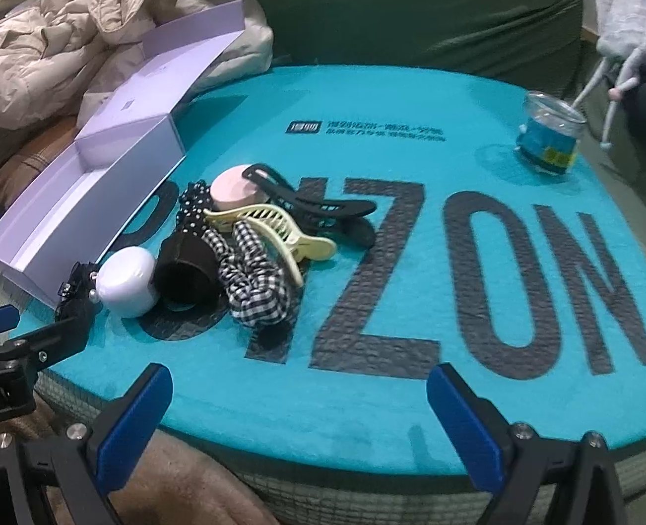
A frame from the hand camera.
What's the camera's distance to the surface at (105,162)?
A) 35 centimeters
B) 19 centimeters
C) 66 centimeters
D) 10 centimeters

A) 35 centimeters

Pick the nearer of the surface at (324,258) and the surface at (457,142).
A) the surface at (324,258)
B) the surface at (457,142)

A) the surface at (324,258)

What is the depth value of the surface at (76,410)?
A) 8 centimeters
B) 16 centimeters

B) 16 centimeters

